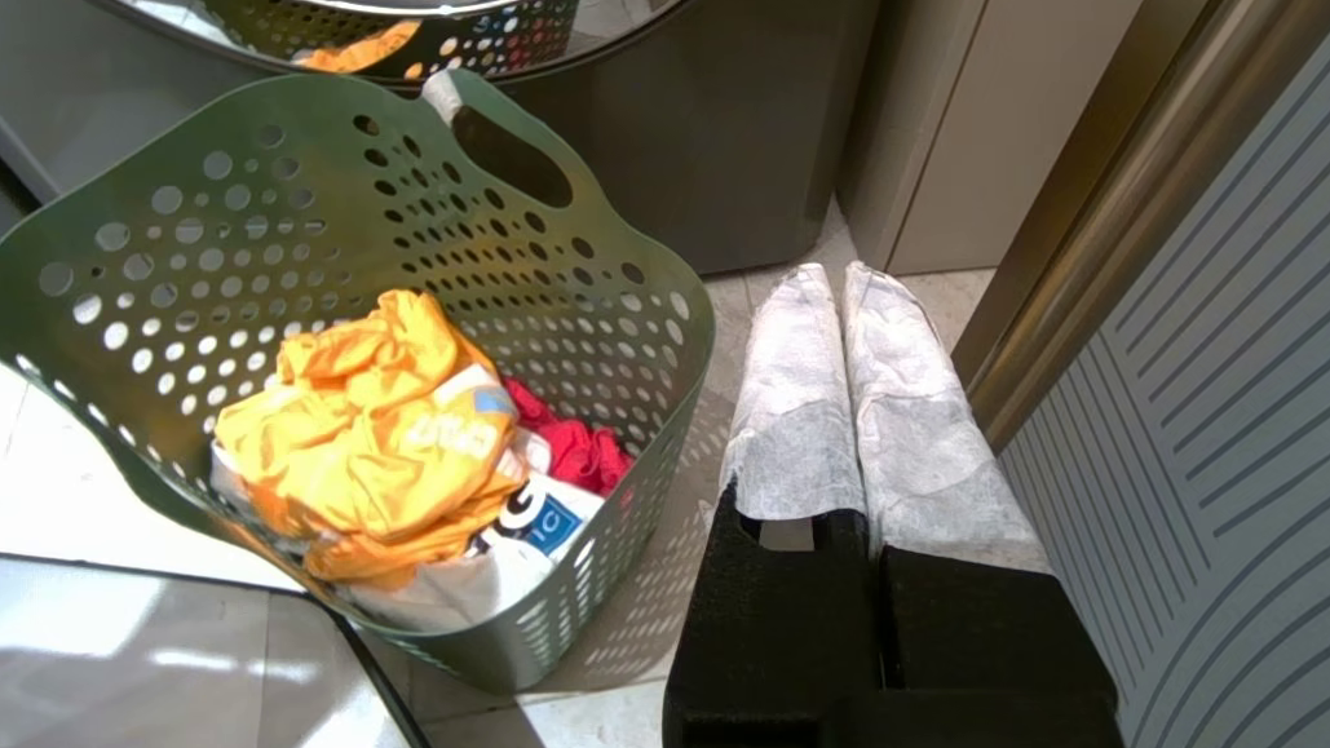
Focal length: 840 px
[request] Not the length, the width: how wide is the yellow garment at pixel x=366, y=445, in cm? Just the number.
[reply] 19.9
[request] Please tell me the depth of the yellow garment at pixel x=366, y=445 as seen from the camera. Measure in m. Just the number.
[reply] 0.636
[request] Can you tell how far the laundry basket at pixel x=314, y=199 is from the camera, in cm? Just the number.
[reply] 64.6
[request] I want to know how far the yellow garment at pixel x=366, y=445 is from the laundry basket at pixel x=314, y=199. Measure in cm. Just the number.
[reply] 19.4
